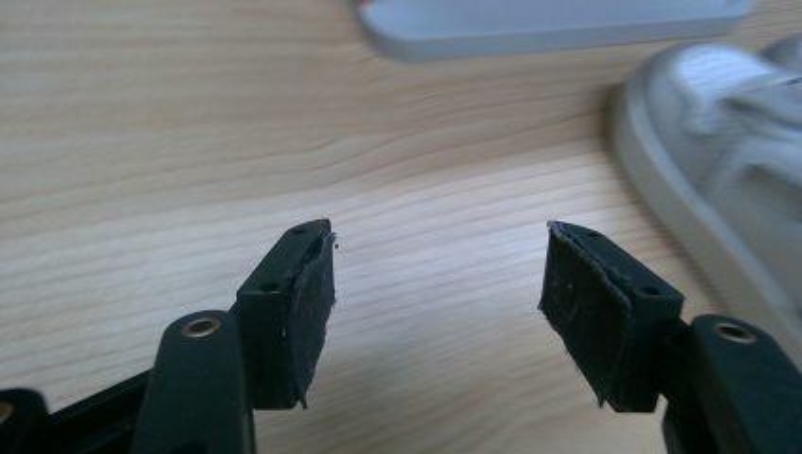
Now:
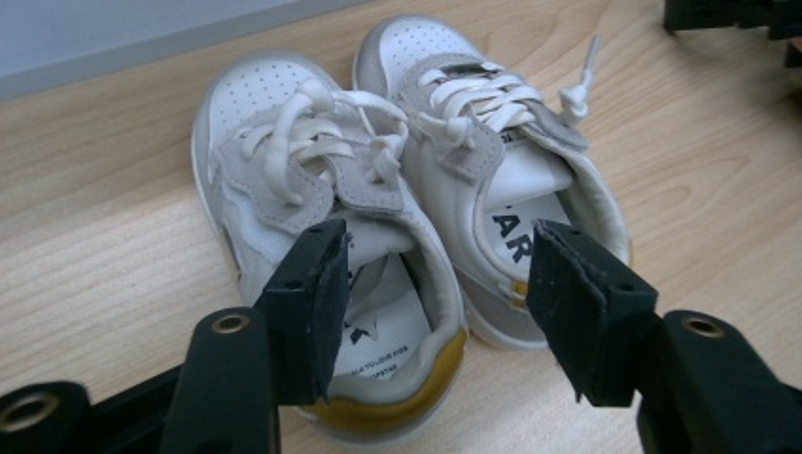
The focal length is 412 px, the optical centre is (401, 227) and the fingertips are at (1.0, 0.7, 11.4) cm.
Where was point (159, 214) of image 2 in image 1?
[574, 173]
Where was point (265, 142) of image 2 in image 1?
out of view
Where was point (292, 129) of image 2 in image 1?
out of view
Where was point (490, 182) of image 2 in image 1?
out of view
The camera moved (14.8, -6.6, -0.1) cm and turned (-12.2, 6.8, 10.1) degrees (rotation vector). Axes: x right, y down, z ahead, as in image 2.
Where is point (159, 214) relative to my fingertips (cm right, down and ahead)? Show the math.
Same point in image 1: (574, 173)
Lens distortion: small
With the camera's turn undone = (574, 173) rotated by (12.2, -6.8, -10.1) degrees = (507, 58)
Parallax in x = 507 − 159 = 348 px
Pixels from centre = 507 − 401 = 106 px
Depth = (focal length × move right − pixels from centre × move ahead) / parallax = (412 × 14.8 − 106 × (-0.1)) / 348 = (6097.6 − (-10.6)) / 348 = 6108.2 / 348 = 17.6 cm
Right of the camera = (x − centre x) × depth / focal length = (159 − 401) × 17.6 / 412 = -10.3 cm
Down from the camera = (y − centre y) × depth / focal length = (214 − 227) × 17.6 / 412 = -0.6 cm
From the fingertips = (right, down, depth) − fingertips = (-10.3, -0.6, 17.6) − (1.0, 0.7, 11.4) = (-11.3, -1.3, 6.2) cm
Between the fingers? no
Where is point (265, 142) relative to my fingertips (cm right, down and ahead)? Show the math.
Same point in image 1: out of view, so can't triangulate
Depth ≈ 12.7 cm
Right of the camera = (x − centre x) × depth / focal length = (265 − 401) × 12.7 / 412 = -4.2 cm
Down from the camera = (y − centre y) × depth / focal length = (142 − 227) × 12.7 / 412 = -2.6 cm
From the fingertips = (right, down, depth) − fingertips = (-4.2, -2.6, 12.7) − (1.0, 0.7, 11.4) = (-5.2, -3.3, 1.3) cm
Between the fingers? no
